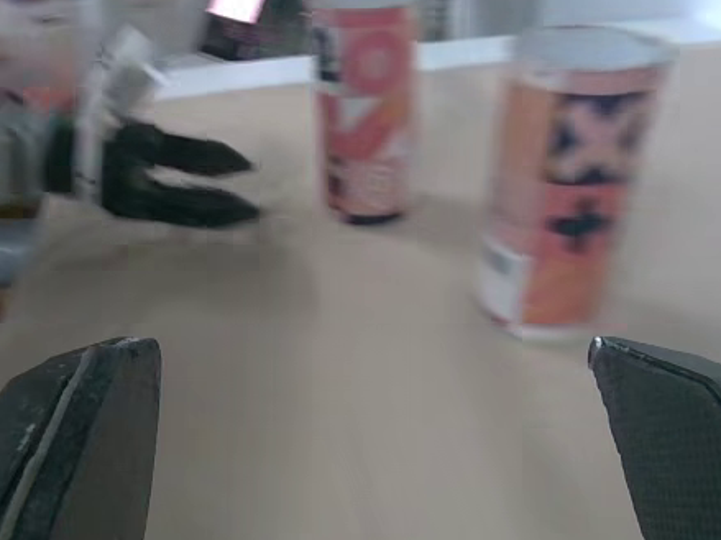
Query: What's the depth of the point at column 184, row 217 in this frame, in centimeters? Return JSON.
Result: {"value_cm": 40.1}
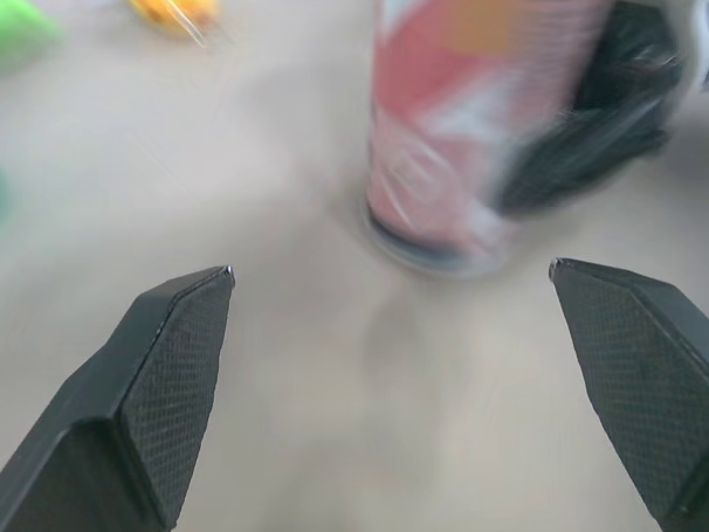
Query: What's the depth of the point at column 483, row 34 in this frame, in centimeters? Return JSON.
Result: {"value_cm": 10.7}
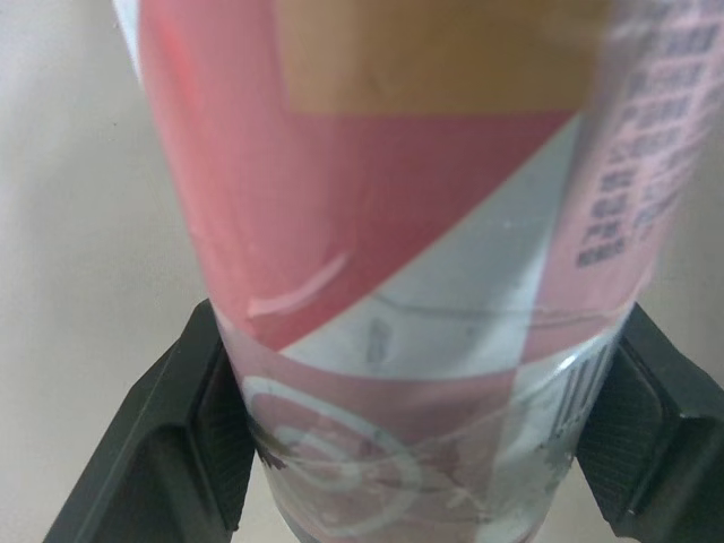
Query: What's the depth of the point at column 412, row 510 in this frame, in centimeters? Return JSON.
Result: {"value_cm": 6.0}
